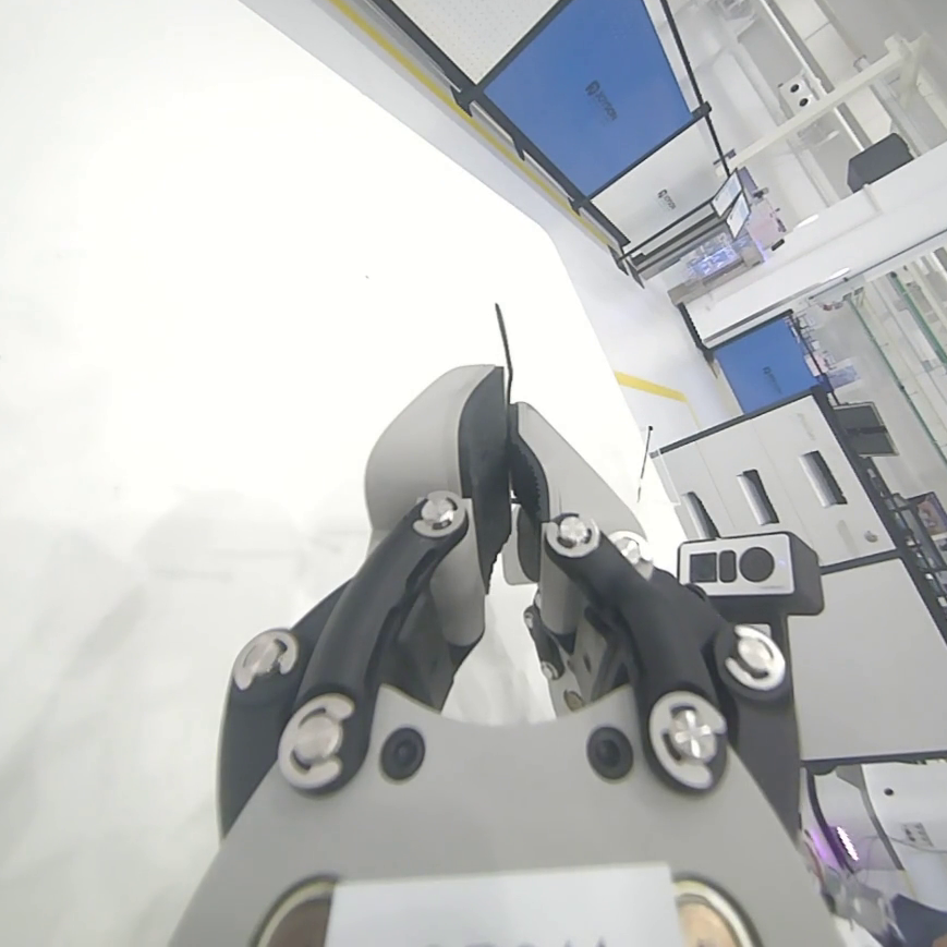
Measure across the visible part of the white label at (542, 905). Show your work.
Actual size ≈ 3.4 cm
Endpoints: (331, 905), (674, 905)
Size in pixels = 674 - 331 = 343 px
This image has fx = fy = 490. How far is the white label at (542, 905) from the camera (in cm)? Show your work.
Distance = focal length · actual size / size in pixels = 490 · 3.4 / 343 = 4.9 cm
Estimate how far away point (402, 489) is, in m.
0.106
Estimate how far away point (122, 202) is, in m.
0.213
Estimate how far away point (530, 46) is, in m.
2.300
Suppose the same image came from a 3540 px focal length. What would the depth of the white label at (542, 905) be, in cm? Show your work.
Distance = focal length · actual size / size in pixels = 3540 · 3.4 / 343 = 35.1 cm
